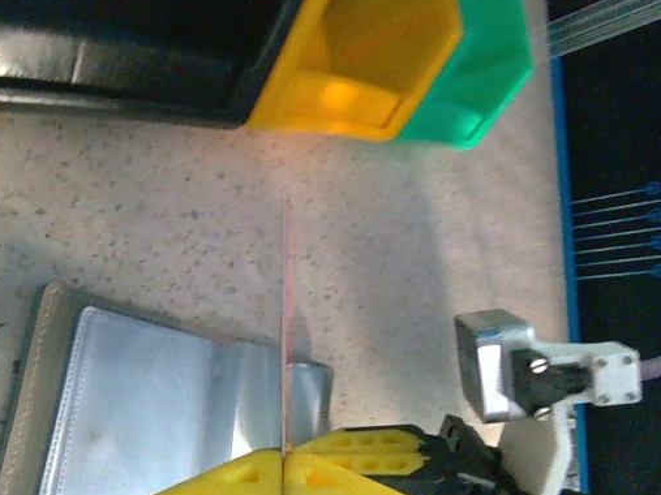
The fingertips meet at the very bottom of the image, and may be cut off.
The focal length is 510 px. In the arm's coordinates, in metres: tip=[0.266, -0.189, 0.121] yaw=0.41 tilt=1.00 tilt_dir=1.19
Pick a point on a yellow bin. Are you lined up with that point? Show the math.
Yellow bin: at (367, 48)
Where the gripper would land if it went straight down: (41, 433)
Offset right in the picture ≈ 0.152 m
Offset up in the picture ≈ 0.202 m
Picture right, in the arm's axes = (cos(yaw), sin(yaw)) = (cos(0.41), sin(0.41)) = (0.917, 0.399)
Picture up, in the arm's axes = (-sin(yaw), cos(yaw)) = (-0.399, 0.917)
Move = offset right · picture right + offset up · picture up = 0.152 · (0.917, 0.399) + 0.202 · (-0.399, 0.917) = (0.059, 0.246) m
New position = tip + move = (0.266, -0.189) + (0.059, 0.246) = (0.325, 0.057) m
Length of the move = √(0.059² + 0.246²) = 0.253 m
Lined up (within 0.02 m)? 0.253 ≥ 0.02, so no
